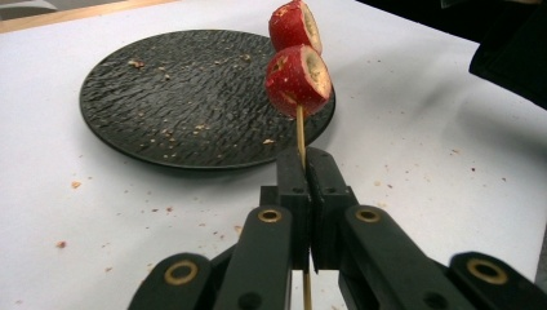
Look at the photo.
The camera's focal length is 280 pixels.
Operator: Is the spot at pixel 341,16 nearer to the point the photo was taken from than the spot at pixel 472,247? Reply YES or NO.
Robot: NO
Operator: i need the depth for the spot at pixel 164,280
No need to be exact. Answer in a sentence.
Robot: Measured from the camera, the spot at pixel 164,280 is 0.05 metres away.
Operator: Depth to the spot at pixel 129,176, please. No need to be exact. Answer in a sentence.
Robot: In this image, the depth of the spot at pixel 129,176 is roughly 0.19 metres.
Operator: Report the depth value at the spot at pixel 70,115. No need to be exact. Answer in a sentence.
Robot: The image puts the spot at pixel 70,115 at a depth of 0.23 metres.
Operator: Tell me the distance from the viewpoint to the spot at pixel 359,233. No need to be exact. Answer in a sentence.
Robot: From the viewpoint of this photo, the spot at pixel 359,233 is 0.06 metres away.
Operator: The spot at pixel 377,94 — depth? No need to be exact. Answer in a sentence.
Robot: The estimated depth of the spot at pixel 377,94 from the camera is 0.30 metres.
